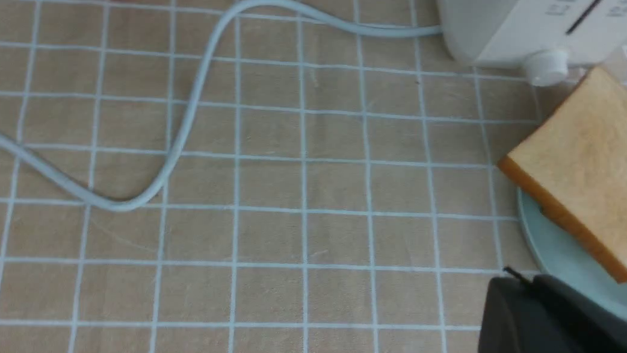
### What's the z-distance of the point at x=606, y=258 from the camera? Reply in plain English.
Roughly 0.382 m from the viewpoint.

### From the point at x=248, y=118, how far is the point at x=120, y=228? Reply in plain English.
Around 0.120 m, point to point.

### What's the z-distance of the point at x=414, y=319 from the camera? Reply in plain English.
I'd estimate 0.381 m.

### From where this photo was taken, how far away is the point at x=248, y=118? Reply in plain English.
The depth is 0.407 m.

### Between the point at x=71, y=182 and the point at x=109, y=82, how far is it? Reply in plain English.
0.080 m

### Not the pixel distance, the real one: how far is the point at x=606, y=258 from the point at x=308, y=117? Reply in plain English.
About 0.235 m apart.

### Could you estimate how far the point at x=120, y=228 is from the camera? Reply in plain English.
Close to 0.365 m.

